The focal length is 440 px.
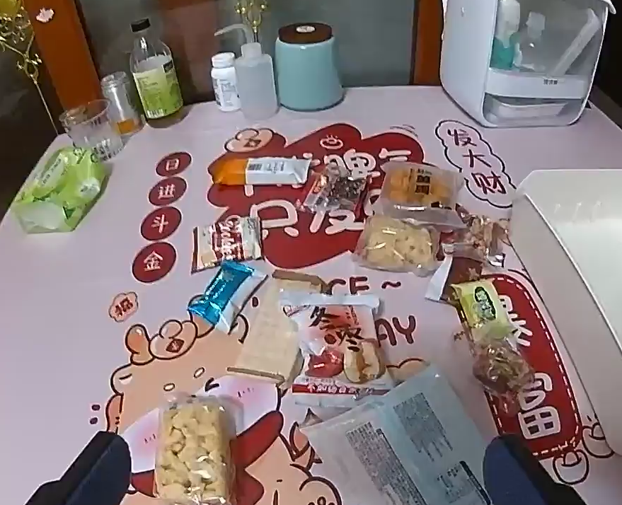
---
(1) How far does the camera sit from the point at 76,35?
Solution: Approximately 25 inches.
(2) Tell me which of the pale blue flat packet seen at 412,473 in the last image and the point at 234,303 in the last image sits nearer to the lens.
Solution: That would be the pale blue flat packet seen at 412,473 in the last image.
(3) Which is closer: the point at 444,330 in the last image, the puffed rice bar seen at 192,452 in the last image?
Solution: the puffed rice bar seen at 192,452 in the last image
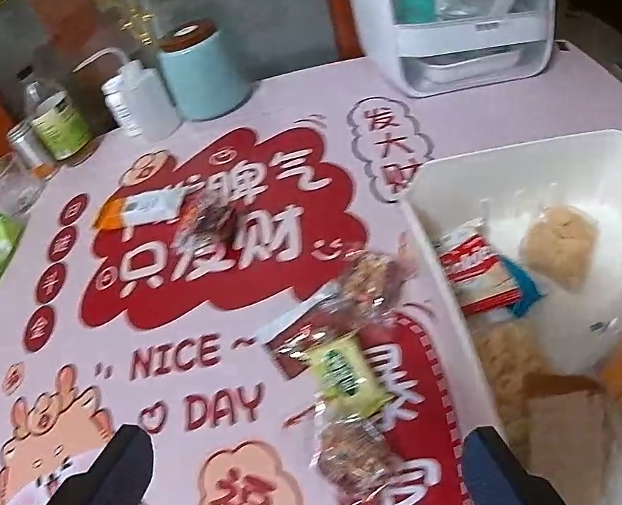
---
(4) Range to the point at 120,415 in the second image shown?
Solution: 14 inches, roughly.
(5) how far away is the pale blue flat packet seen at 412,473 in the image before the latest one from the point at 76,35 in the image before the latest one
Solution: My estimate is 32 inches.
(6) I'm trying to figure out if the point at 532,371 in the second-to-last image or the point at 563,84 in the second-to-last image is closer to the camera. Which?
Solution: The point at 532,371 in the second-to-last image is the nearer one.
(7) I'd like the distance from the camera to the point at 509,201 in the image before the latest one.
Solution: About 21 inches from the camera.
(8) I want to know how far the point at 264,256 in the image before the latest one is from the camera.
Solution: Maybe 19 inches.
